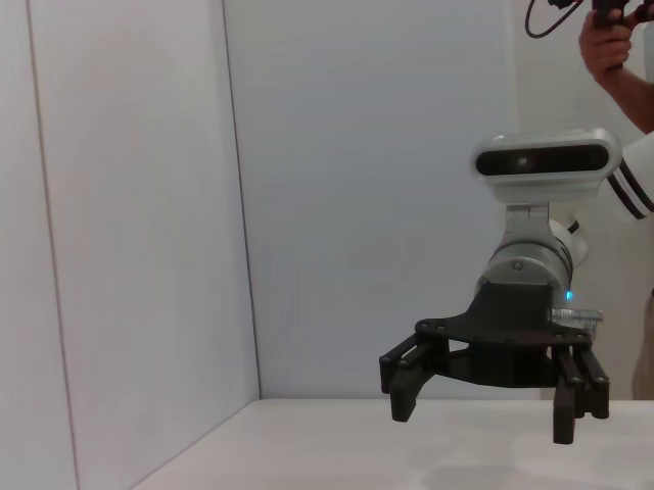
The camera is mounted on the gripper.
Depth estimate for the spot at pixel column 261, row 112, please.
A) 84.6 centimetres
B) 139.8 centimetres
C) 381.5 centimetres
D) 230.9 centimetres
A)
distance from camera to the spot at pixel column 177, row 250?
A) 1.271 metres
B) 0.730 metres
B)
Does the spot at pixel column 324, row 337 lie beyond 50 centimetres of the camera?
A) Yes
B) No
A)
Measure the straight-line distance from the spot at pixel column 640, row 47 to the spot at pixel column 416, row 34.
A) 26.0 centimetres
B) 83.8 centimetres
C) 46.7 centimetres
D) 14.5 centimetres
B)
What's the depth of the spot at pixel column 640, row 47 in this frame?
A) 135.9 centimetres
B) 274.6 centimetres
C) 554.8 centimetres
A)
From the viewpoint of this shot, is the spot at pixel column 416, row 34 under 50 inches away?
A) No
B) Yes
B)
